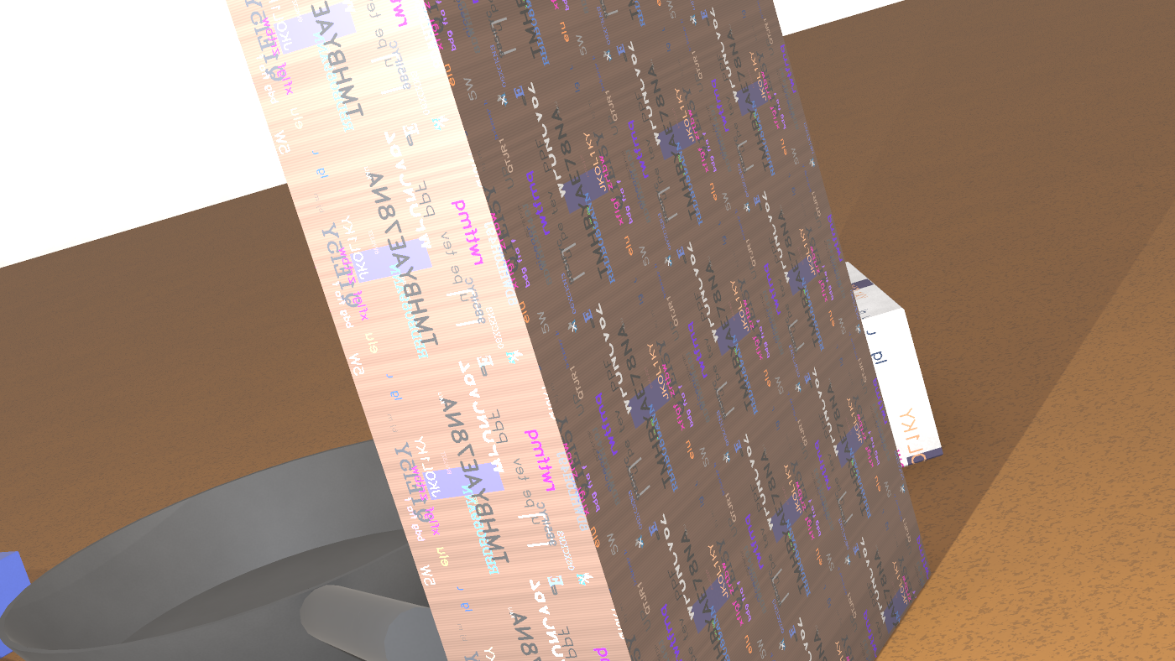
Measured from the camera, the pan @ 240,571 is 90.2 cm away.
Measured from the camera, point 557,354 is 45.1 cm away.
Measured from the camera, point 592,631 is 46.0 cm away.
Measured from the camera, point 289,163 is 45.7 cm away.
